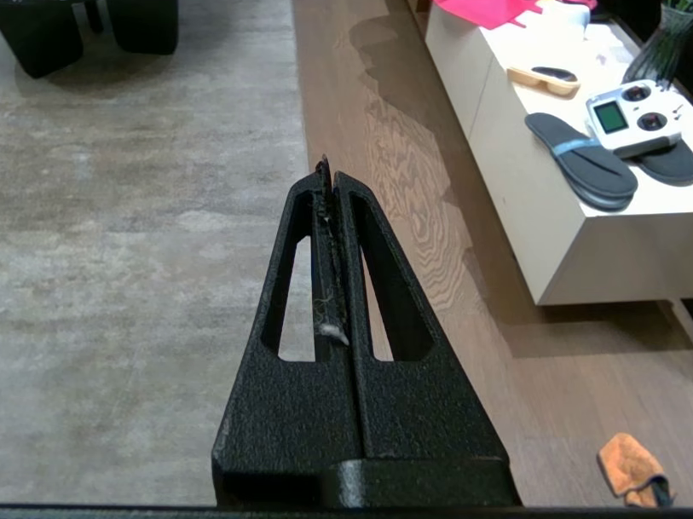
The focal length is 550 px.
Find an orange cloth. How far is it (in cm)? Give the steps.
Position in the image: (630, 469)
Endpoints: (609, 485), (659, 462)
Size in pixels = √((659 - 609)² + (485 - 462)²) = 55 px
Actual size ≈ 10.3 cm
Depth = focal length · actual size / size in pixels = 550 · 10.3 / 55 = 103.0 cm
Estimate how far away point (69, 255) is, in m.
1.478
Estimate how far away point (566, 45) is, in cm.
128.8
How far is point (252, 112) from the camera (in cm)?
189.1
